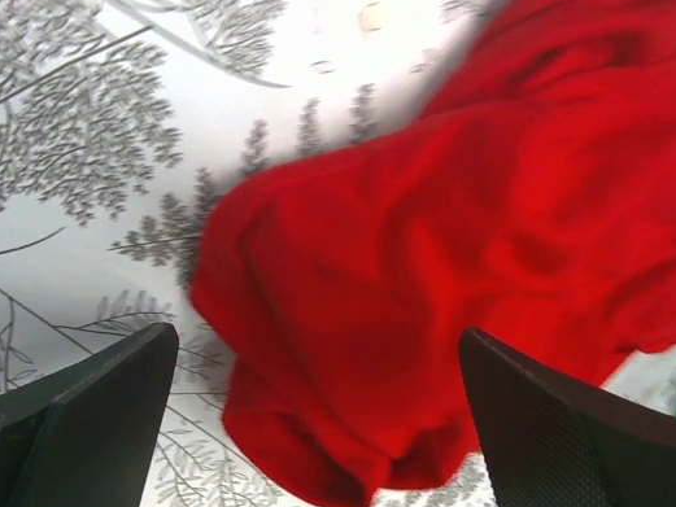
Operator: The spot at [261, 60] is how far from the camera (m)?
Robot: roughly 0.139m
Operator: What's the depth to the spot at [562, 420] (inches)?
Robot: roughly 3.3in
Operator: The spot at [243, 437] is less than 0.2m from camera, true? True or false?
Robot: true
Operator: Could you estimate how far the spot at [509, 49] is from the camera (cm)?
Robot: roughly 16.5cm
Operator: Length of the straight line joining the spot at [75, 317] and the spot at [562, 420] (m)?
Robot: roughly 0.123m
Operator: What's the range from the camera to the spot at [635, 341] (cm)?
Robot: roughly 26.9cm
